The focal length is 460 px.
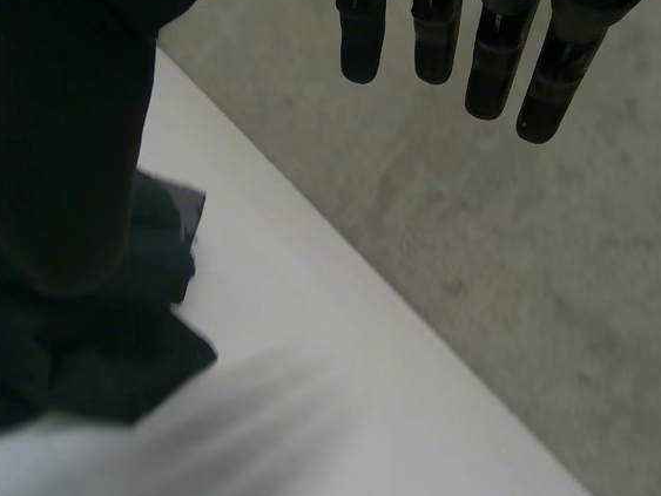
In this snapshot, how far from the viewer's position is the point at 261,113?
82.2 centimetres

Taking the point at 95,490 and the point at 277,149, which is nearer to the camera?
the point at 95,490

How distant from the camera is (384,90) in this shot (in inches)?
28.11

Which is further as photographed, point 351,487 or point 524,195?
point 524,195

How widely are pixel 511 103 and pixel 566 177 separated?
126mm

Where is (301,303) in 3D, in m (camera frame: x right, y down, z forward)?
(-0.035, 0.067, 0.569)

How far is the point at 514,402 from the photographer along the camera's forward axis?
646 millimetres

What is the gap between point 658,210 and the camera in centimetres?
55.5

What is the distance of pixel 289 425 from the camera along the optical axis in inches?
17.30

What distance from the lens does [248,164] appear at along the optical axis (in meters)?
0.74

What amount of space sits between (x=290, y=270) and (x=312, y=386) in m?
0.17

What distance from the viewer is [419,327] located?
0.68m

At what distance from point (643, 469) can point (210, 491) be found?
21.53 inches

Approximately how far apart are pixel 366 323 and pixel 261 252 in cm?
16.6

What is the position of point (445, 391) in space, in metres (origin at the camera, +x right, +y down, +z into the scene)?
(0.150, 0.186, 0.598)

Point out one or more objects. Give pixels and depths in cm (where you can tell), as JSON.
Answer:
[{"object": "table", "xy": [326, 435], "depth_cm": 45.4}, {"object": "shorts", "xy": [103, 353]}]

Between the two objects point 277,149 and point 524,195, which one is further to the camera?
point 277,149

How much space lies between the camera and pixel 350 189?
2.455 ft
